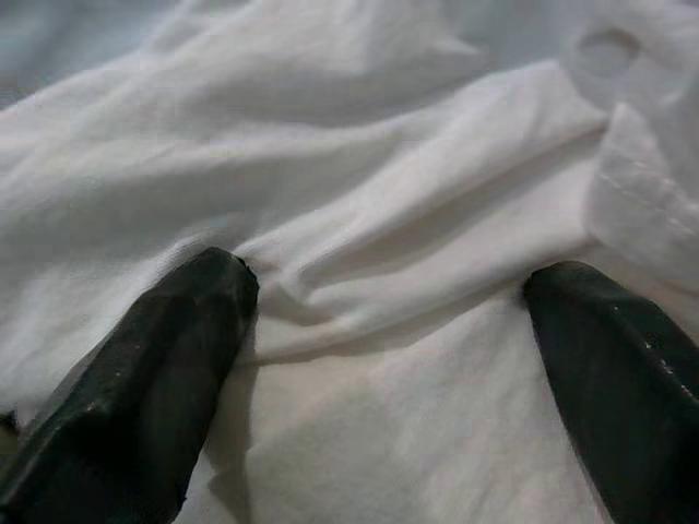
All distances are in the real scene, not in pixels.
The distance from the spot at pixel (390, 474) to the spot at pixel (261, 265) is 1.8 inches.
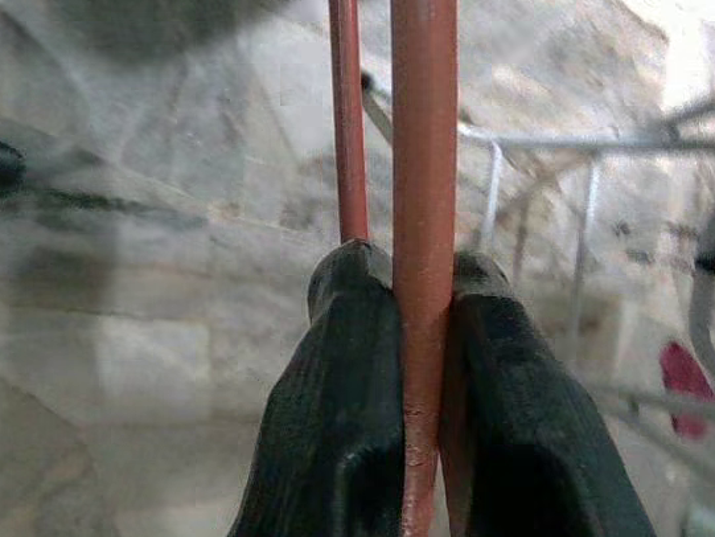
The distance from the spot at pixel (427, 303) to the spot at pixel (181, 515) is 34.7 inches.
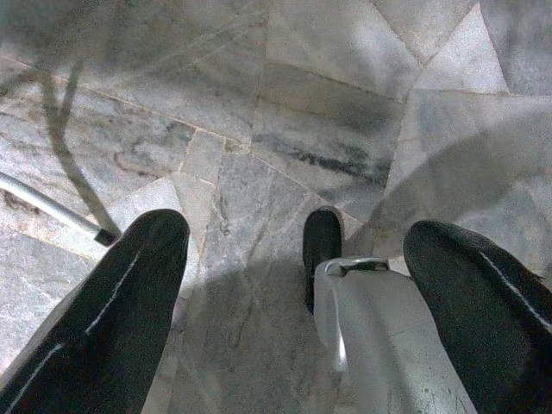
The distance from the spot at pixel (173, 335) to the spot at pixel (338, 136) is 18.7 inches.
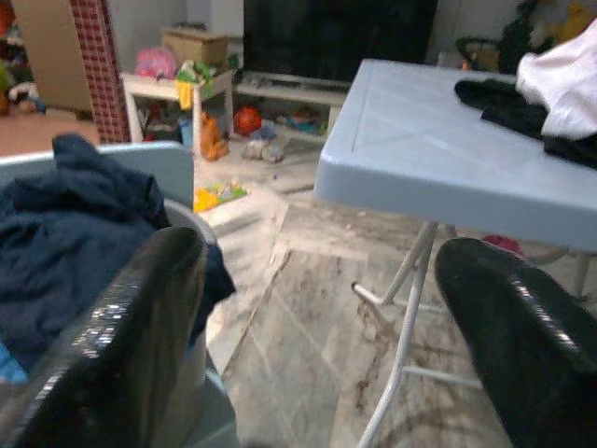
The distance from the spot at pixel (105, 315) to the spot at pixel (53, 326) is 12.5 inches.
